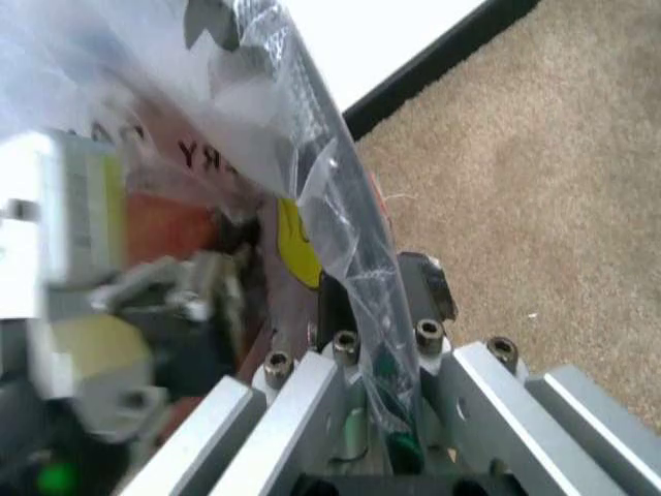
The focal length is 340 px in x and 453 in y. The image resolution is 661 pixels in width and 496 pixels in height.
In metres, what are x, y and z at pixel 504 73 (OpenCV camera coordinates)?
(0.245, -0.186, 0.458)

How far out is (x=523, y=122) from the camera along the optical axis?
1.394 ft

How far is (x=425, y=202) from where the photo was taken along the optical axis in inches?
17.53

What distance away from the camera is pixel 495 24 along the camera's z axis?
18.48 inches

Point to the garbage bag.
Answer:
(320,196)

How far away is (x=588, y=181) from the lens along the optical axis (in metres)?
0.37

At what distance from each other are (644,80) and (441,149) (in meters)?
0.23

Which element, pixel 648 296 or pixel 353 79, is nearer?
pixel 648 296

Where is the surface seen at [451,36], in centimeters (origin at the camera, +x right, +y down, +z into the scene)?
(17.4, -22.6, 46.3)

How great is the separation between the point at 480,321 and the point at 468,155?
168 mm

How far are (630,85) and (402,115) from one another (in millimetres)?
269

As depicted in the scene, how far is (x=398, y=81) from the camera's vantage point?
1.569 ft

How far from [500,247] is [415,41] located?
236mm

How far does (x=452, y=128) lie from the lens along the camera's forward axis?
0.46m

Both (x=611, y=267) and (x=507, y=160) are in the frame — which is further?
(x=507, y=160)

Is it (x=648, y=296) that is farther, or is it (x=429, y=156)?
(x=429, y=156)

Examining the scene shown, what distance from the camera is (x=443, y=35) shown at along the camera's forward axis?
0.46 meters

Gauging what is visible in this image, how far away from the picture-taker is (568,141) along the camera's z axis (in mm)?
395
